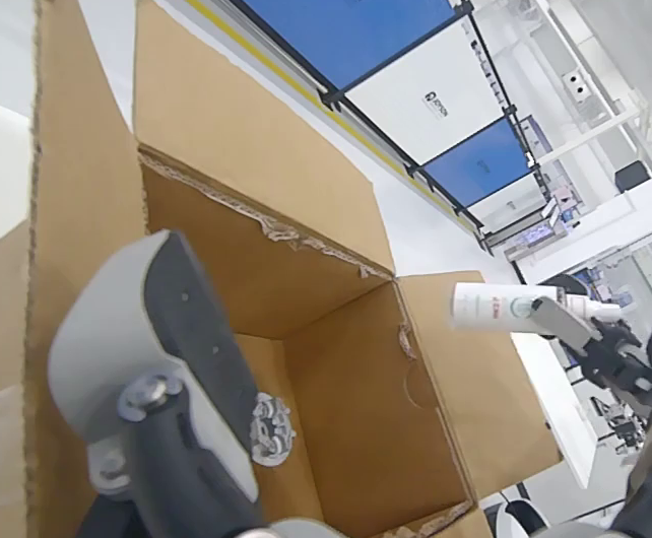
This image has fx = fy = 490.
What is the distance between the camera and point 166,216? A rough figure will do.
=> about 33 cm
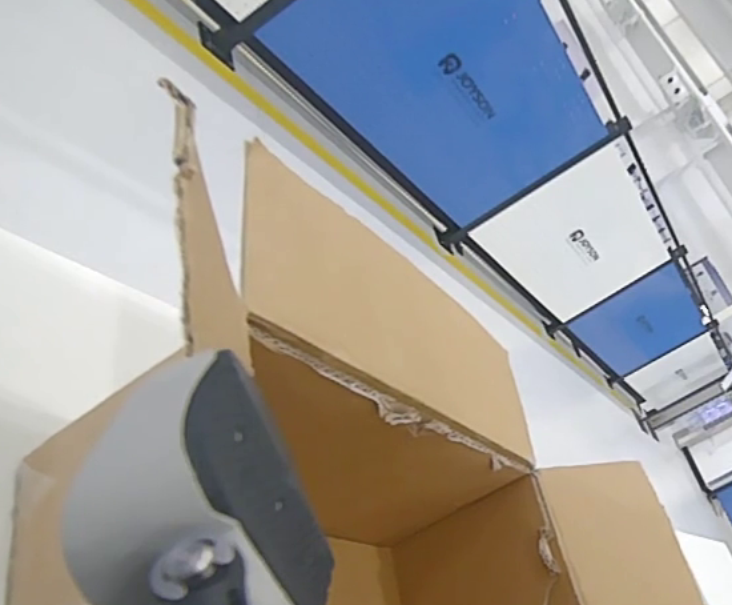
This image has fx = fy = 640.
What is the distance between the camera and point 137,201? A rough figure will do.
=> about 177 cm
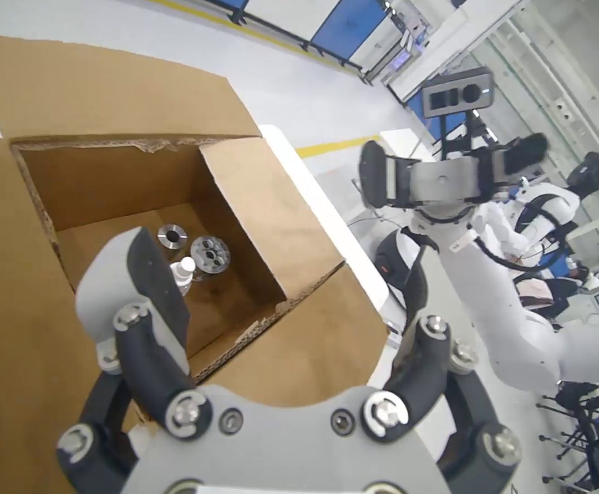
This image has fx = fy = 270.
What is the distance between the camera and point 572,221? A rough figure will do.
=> about 138 cm
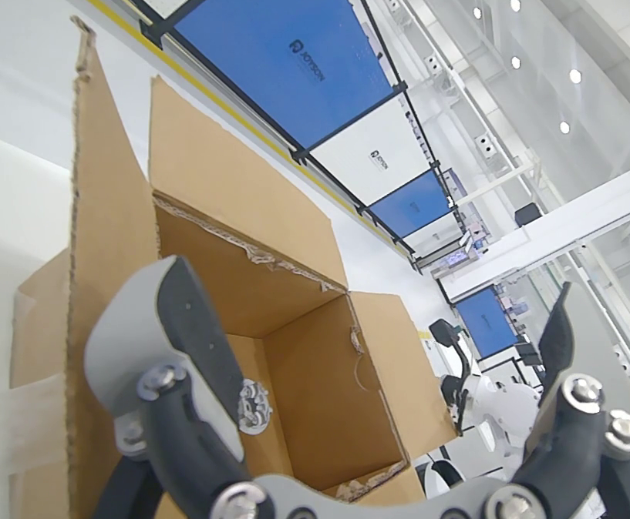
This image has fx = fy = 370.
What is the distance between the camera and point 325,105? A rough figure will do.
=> about 295 cm
